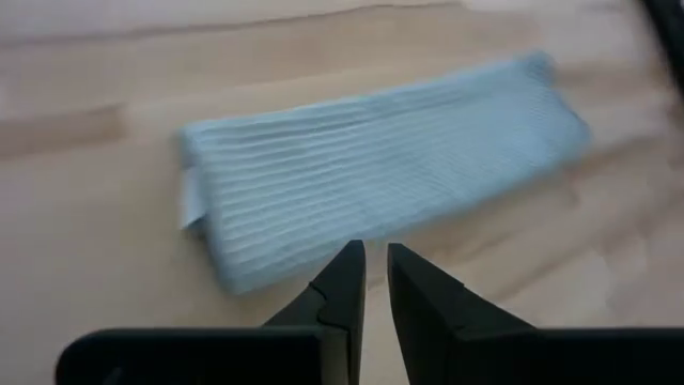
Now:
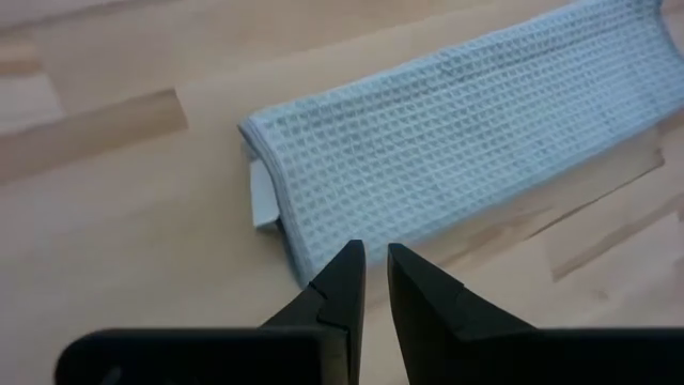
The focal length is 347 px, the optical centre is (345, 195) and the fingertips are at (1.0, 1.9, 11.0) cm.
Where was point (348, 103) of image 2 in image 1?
[280, 124]
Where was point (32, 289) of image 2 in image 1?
out of view
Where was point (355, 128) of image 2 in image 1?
[285, 146]
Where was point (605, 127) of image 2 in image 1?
[514, 162]
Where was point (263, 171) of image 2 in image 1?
[194, 178]
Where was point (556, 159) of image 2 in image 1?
[472, 186]
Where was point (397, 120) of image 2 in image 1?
[324, 143]
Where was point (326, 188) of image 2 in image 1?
[253, 196]
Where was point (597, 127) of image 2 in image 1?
[507, 162]
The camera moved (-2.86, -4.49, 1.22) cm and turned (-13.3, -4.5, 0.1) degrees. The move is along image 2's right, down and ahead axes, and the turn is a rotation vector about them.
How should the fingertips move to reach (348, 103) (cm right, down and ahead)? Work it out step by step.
In image 1: (280, 124)
Lens distortion: small
Corrected for the turn = (280, 124) rotated by (13.3, 4.5, -0.1) degrees = (304, 36)
Disparity in y = 36 − 103 = -67 px
Pixels from centre = 36 − 195 = -159 px
Depth = (focal length × move down − pixels from centre × move ahead) / disparity = (347 × (-4.49) − (-159) × 1.22) / (-67) = (-1558.03 − (-193.98)) / (-67) = -1364.05 / (-67) = 20.4 cm
Right of the camera = (x − centre x) × depth / focal length = (348 − 345) × 20.4 / 347 = 0.2 cm
Down from the camera = (y − centre y) × depth / focal length = (103 − 195) × 20.4 / 347 = -5.4 cm
From the fingertips = (right, down, depth) − fingertips = (0.2, -5.4, 20.4) − (1.0, 1.9, 11.0) = (-0.8, -7.3, 9.4) cm
Between the fingers? no
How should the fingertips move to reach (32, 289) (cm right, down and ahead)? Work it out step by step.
In image 1: out of view, so can't triangulate
Depth by eye ≈ 17.1 cm
Right of the camera ≈ -15.6 cm
Down from the camera ≈ 4.7 cm
From the fingertips = (right, down, depth) − fingertips = (-15.6, 4.7, 17.1) − (1.0, 1.9, 11.0) = (-16.6, 2.8, 6.1) cm
Between the fingers? no
